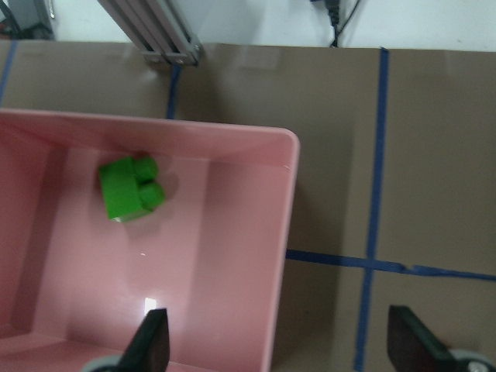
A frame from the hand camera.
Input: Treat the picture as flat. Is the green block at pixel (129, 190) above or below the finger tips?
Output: above
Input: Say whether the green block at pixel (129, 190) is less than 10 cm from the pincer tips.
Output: no
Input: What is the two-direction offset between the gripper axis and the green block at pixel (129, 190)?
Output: left 14.2 cm, up 3.3 cm
